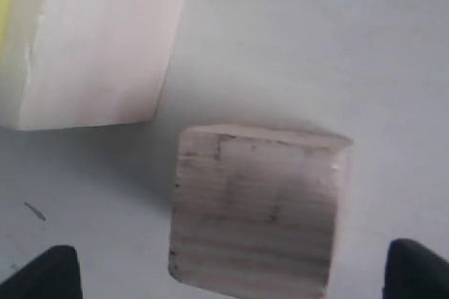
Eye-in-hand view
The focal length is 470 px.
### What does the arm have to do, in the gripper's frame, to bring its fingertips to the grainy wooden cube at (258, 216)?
right 0.008 metres, up 0.004 metres and forward 0.025 metres

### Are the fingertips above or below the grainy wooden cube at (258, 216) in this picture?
below

